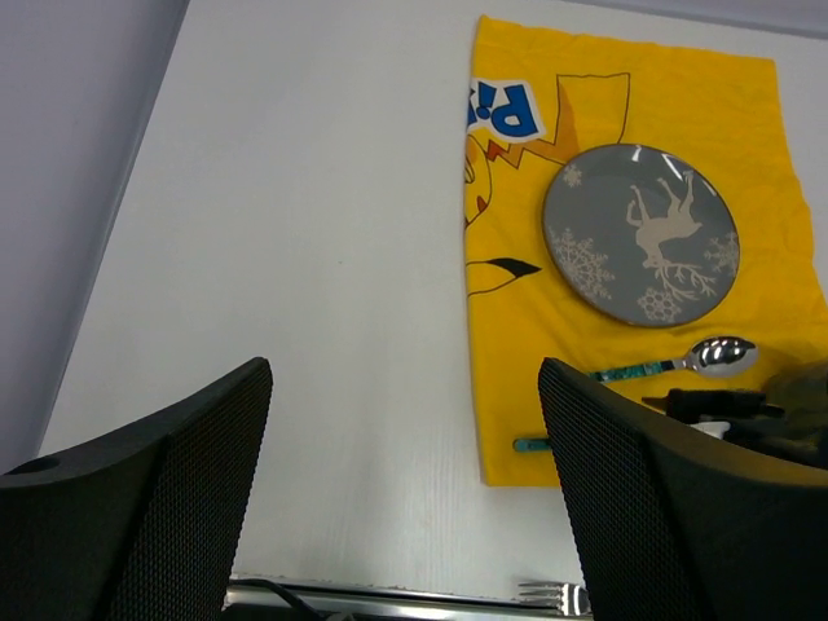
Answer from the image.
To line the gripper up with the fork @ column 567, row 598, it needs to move 13.2 cm to the right.
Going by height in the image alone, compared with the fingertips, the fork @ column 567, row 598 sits lower.
